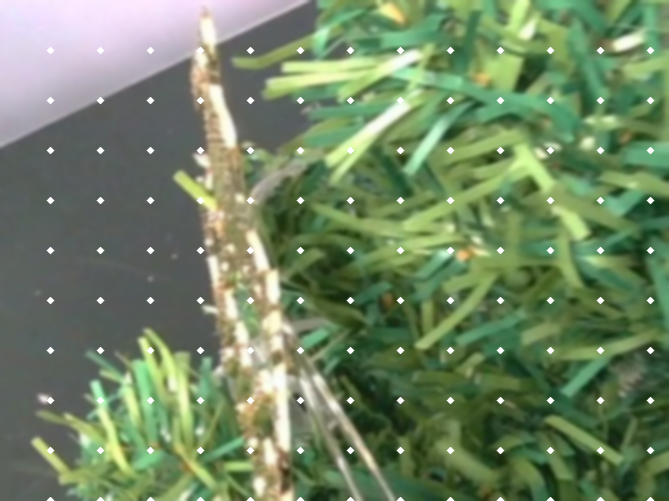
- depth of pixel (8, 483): 16.5 inches
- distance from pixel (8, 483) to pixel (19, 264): 6.9 inches
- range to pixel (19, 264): 20.9 inches
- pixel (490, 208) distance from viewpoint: 4.2 inches
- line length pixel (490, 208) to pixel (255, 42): 25.6 inches
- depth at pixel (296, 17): 29.4 inches
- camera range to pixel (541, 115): 4.1 inches
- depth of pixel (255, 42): 28.3 inches
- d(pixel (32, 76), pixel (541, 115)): 25.8 inches
